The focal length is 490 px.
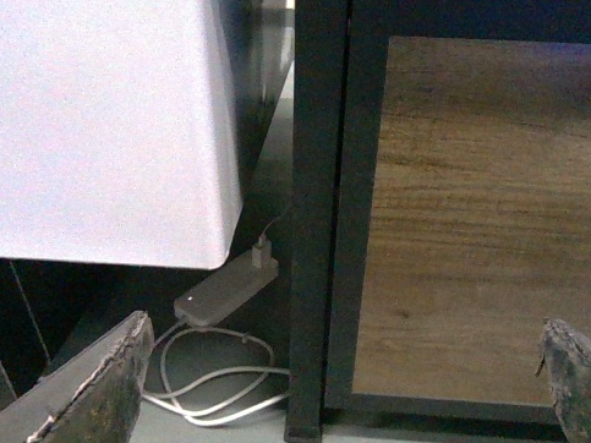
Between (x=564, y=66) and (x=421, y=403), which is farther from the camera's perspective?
(x=421, y=403)

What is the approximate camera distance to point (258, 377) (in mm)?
752

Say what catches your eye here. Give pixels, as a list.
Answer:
- white power adapter [225,289]

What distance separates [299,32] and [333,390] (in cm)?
41.7

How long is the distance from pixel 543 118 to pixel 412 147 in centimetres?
10.2

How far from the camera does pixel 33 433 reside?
65 millimetres

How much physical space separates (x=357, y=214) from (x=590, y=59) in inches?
8.40

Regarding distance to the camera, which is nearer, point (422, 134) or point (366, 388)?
point (422, 134)

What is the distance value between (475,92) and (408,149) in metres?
0.07

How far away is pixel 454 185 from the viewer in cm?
41.6

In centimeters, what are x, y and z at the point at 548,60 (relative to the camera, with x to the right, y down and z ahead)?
(18.6, -11.8, 35.6)

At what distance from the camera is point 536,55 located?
0.35 meters

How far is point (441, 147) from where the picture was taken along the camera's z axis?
15.71 inches

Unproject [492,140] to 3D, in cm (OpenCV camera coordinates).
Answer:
(15.9, -6.6, 39.1)

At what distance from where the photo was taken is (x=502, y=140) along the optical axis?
0.39 m

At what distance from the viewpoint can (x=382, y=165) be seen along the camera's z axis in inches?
16.23

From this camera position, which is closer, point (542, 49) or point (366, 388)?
point (542, 49)

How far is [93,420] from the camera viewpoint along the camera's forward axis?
7.6 cm
